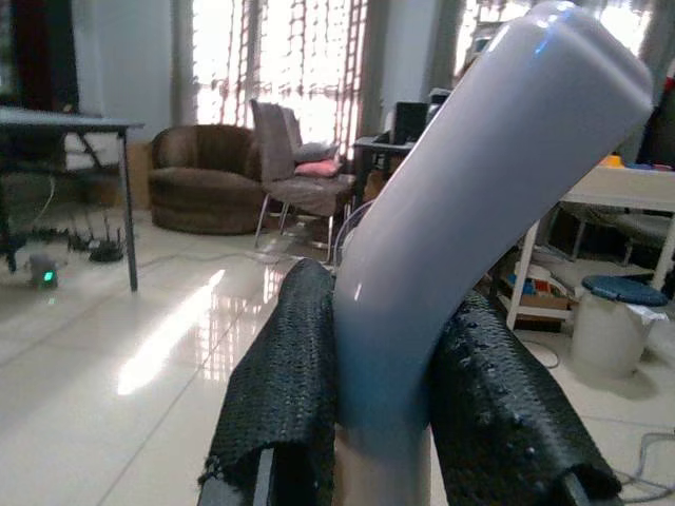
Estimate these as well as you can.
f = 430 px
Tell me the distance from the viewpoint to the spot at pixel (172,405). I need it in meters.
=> 1.031 meters.
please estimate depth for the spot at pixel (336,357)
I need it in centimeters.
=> 7.7 centimeters.
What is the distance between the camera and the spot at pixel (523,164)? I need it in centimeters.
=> 6.3 centimeters.
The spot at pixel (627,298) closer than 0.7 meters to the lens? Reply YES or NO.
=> NO.
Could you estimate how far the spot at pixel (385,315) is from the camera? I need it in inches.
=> 2.9 inches.
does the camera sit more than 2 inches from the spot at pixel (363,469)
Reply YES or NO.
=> YES.
